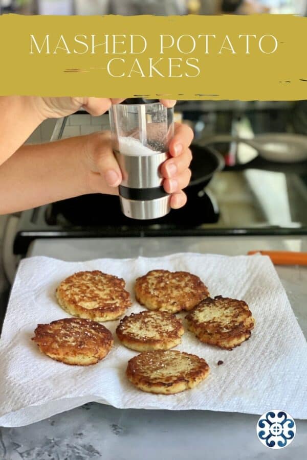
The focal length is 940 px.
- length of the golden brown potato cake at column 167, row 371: 8 cm
